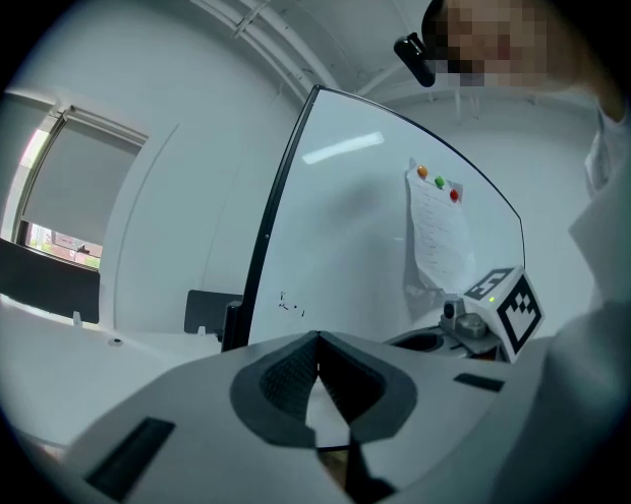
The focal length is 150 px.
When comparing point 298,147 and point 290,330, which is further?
point 298,147

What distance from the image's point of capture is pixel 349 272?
24.8 cm

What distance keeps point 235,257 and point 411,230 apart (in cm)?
90.7

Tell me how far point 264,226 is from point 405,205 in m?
0.278

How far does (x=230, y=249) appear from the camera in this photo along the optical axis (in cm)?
86.8

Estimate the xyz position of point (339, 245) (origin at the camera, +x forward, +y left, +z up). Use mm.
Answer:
(252, -40, 11)

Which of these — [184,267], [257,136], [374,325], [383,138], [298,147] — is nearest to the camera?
[374,325]

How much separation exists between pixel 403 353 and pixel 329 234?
20.3 centimetres

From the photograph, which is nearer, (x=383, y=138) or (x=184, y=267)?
(x=383, y=138)

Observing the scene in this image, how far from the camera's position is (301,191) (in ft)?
0.832

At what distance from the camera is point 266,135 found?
1068 mm

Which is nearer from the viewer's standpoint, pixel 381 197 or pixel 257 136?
pixel 381 197

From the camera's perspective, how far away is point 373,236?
26.4 centimetres

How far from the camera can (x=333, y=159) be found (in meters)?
0.274

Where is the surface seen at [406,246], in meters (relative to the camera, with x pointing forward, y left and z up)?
(0.273, -0.177, 0.011)

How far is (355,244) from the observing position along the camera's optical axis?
10.10 inches

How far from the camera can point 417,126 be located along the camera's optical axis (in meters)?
0.347

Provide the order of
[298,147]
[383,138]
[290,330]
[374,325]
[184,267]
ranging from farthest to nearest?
[184,267]
[383,138]
[298,147]
[374,325]
[290,330]

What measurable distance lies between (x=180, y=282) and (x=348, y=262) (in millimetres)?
923

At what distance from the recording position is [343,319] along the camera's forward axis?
0.237 m

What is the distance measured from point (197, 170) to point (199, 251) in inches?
19.53

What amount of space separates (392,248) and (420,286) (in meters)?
0.101

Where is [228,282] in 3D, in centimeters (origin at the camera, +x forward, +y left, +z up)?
(83.9, 52.1, -18.5)
